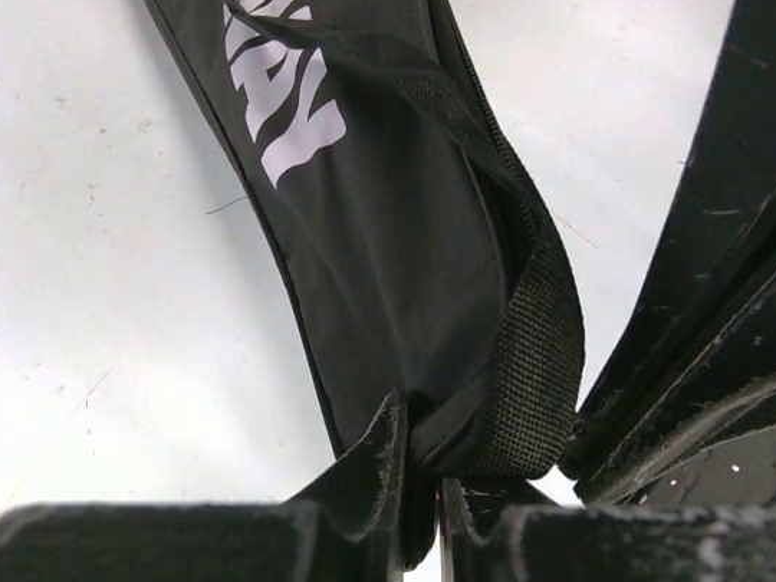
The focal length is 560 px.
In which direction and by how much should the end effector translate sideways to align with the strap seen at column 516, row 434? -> 0.018 m to the right.
